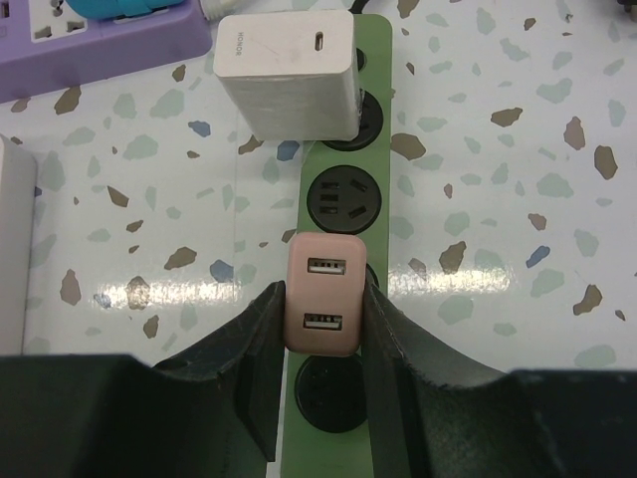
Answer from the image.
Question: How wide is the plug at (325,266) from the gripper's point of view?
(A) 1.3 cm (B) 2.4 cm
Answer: B

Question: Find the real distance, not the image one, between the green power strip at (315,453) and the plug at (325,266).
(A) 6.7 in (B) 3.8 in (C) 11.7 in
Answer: B

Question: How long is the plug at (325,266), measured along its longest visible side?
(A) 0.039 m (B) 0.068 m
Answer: A

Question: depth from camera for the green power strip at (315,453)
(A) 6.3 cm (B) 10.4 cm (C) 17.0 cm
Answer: C

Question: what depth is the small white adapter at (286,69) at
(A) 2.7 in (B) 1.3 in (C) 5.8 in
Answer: C

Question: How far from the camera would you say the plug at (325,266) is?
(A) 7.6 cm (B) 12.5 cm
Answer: B

